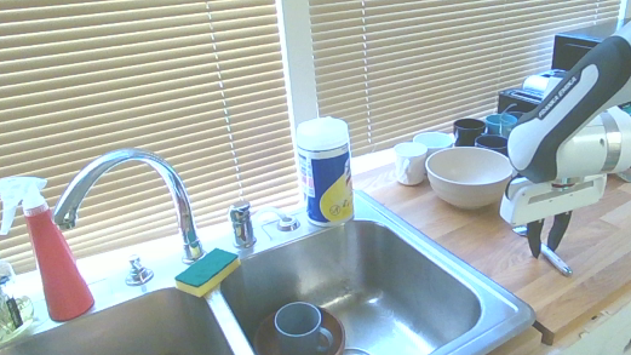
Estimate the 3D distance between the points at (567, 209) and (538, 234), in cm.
6.7
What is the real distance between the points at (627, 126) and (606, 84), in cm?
17.0
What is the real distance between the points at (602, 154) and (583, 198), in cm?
21.8
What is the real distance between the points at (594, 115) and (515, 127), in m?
0.132
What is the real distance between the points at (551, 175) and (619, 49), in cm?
20.3
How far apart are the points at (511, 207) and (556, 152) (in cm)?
18.8
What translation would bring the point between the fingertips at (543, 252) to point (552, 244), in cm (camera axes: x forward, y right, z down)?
-0.1, 1.8, -1.6
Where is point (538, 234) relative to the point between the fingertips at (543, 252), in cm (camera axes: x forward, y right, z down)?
-4.4, -2.6, -4.2
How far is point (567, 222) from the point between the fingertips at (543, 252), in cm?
7.5
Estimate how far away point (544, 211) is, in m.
0.818
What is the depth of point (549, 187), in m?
0.797
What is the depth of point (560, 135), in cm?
59.6
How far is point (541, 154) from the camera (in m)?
0.632
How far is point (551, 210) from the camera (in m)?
0.823
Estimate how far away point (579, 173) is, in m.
0.663
